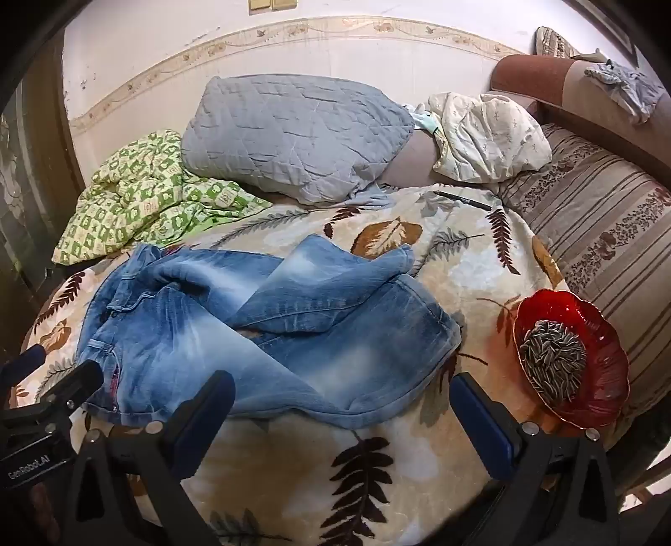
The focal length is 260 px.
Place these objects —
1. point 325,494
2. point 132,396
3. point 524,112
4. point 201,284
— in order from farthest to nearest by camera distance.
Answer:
1. point 524,112
2. point 201,284
3. point 132,396
4. point 325,494

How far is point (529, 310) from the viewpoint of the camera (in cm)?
27.1

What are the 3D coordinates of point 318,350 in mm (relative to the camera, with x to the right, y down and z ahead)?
(-24, 61, 287)

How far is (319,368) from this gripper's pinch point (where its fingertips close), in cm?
14.7

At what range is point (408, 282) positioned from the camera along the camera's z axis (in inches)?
11.87

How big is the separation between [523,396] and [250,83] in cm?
88.2

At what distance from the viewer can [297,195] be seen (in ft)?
1.754

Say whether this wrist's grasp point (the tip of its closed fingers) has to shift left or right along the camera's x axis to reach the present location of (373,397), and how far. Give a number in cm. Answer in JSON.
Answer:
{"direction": "right", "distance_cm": 3.0}

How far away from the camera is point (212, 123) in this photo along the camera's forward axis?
1.667 feet

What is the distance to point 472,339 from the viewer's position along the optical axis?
28.9 cm

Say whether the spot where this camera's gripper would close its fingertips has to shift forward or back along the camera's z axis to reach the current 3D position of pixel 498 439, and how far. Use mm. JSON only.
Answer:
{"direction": "back", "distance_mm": 68}

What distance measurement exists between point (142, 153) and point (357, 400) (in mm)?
826

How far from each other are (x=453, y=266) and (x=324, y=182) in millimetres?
305

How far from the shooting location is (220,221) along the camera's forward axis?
533 millimetres

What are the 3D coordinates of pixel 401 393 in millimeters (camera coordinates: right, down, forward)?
(58, 91, 226)

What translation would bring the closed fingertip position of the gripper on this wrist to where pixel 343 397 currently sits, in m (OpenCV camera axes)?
(0.002, 0.061, 0.108)

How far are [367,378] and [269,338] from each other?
125 millimetres

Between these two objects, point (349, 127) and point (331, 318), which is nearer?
point (331, 318)

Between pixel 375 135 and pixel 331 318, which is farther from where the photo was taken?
pixel 375 135

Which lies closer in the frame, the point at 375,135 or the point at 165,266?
the point at 165,266

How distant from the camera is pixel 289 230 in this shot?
19.16 inches

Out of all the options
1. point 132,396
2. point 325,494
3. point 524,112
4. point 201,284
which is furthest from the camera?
point 524,112

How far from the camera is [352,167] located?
19.66 inches

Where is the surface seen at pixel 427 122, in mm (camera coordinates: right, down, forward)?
(246, -489, 576)

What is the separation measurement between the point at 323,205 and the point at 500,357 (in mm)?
454

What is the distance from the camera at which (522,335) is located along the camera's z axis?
264 mm

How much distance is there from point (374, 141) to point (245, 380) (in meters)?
0.561
